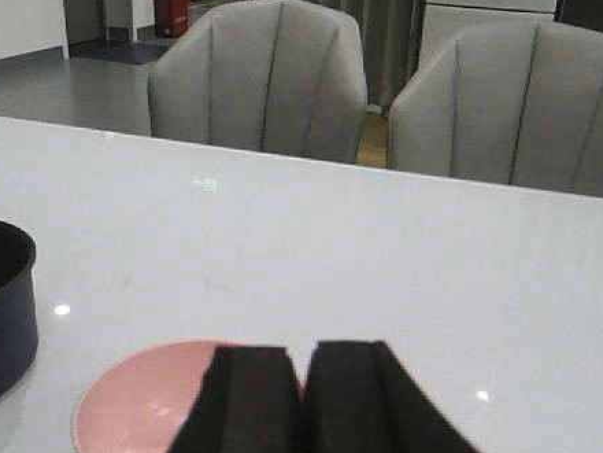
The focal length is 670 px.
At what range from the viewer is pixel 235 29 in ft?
4.80

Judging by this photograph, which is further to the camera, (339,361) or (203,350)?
(203,350)

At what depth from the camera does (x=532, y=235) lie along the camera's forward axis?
0.77 meters

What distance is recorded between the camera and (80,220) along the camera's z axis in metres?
0.75

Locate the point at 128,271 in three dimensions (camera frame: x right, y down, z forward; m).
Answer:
(-0.168, 0.043, 0.650)

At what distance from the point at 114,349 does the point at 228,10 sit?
1.10m

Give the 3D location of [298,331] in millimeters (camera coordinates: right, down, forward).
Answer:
(-3, 88, 570)

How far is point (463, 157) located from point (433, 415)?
1299 millimetres

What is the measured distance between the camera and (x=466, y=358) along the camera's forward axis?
1.795 feet

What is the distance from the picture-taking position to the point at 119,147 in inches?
39.09

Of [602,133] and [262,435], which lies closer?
[262,435]

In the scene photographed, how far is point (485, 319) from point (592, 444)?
6.18 inches

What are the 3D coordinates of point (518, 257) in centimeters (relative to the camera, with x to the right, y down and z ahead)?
(22.9, 3.2, 72.0)

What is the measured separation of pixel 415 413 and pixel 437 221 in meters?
0.72

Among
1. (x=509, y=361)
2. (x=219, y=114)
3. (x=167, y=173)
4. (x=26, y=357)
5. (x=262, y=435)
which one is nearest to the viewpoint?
(x=262, y=435)

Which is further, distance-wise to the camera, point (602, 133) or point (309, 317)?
point (602, 133)

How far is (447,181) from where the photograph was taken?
92.2 cm

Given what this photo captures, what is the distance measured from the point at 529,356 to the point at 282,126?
1.00 m

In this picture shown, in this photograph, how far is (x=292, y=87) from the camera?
4.761 ft

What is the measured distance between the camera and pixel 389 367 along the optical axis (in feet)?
0.34

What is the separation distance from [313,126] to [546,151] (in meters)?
0.46

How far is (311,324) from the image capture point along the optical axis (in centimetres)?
58.2

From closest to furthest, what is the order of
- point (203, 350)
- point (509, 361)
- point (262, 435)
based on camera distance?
point (262, 435) → point (203, 350) → point (509, 361)
